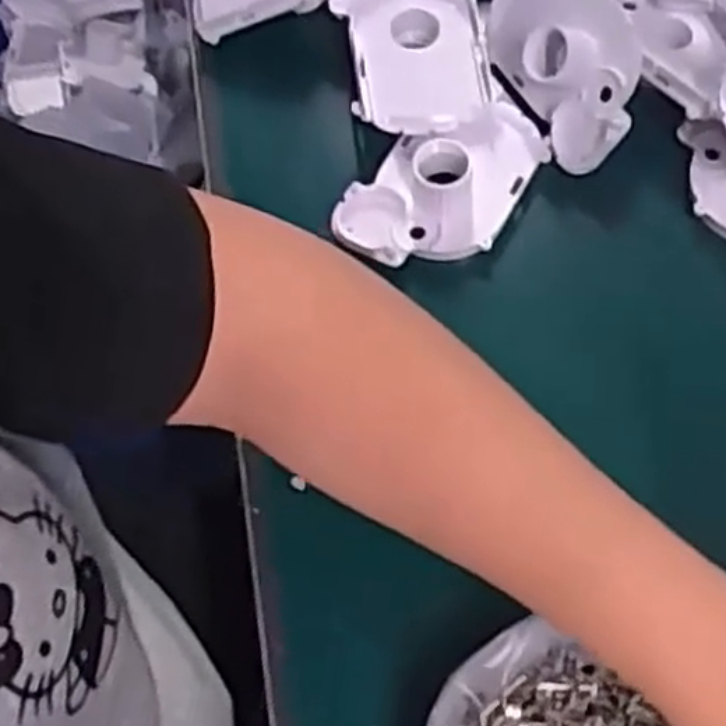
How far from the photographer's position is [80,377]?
12.39 inches

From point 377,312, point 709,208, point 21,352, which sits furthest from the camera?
point 709,208

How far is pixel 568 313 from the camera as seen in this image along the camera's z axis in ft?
1.477

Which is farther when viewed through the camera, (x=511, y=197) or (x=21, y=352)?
(x=511, y=197)

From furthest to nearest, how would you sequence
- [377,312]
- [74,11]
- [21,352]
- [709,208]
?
[74,11] → [709,208] → [377,312] → [21,352]

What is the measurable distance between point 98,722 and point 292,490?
0.385 feet

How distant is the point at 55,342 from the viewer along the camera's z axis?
0.304m

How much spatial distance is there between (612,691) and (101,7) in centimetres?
64.0

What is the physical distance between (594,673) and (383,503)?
0.323ft

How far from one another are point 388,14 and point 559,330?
179 mm

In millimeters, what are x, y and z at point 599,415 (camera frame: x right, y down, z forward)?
(107, 24, 445)

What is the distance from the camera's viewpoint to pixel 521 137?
0.472 meters

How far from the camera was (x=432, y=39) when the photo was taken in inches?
19.11

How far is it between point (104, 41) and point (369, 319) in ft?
1.818

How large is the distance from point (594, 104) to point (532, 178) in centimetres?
4.5

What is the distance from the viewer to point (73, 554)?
33.0 cm

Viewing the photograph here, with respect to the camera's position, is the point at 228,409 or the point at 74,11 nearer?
the point at 228,409

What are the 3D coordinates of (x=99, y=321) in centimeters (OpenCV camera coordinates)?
(-7.7, -1.3, 30.7)

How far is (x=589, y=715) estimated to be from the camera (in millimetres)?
356

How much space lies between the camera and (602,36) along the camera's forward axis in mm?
453

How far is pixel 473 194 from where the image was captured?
1.471 ft

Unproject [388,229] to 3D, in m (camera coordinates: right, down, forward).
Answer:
(0.012, -0.062, 0.461)

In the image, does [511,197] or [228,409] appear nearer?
[228,409]
